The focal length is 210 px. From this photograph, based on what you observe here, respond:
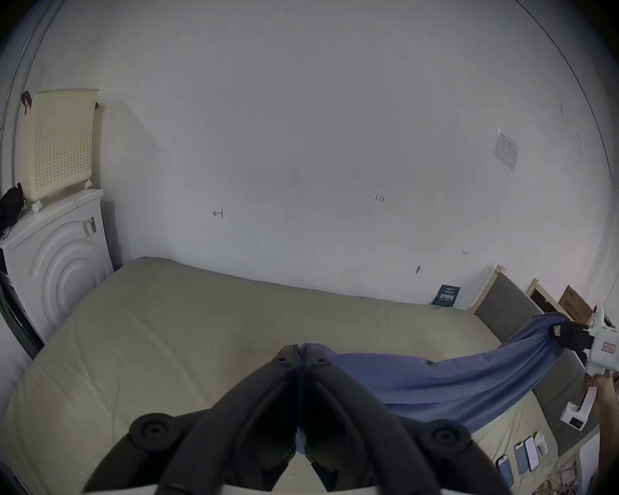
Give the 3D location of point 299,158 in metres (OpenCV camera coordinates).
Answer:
(-0.034, -0.327, 0.725)

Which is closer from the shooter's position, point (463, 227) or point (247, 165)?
point (247, 165)

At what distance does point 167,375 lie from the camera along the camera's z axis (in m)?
0.382

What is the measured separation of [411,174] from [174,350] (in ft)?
3.418

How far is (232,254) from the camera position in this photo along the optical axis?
34.35 inches

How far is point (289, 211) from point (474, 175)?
0.898 metres

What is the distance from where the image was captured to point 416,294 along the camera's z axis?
1023mm

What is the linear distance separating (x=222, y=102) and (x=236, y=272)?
72.0cm

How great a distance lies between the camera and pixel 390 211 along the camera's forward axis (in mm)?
826

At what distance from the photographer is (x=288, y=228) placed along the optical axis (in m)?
0.837

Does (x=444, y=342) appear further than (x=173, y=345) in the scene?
Yes

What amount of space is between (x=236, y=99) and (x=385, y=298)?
1.117m

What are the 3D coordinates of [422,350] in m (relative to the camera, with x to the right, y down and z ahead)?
(0.453, 0.402, 0.682)

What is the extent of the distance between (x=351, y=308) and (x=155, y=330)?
752 millimetres

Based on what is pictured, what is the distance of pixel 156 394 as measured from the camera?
32.4 cm

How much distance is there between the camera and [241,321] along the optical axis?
648mm

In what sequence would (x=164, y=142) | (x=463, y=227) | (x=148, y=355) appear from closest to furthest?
1. (x=148, y=355)
2. (x=164, y=142)
3. (x=463, y=227)

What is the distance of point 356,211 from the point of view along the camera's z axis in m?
0.822

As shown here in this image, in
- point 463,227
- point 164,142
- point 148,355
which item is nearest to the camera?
point 148,355

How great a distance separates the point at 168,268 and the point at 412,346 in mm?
1083

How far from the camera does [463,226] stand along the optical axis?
0.870m

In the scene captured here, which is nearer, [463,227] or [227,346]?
[227,346]

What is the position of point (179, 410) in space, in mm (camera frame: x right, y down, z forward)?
(-298, 372, 315)
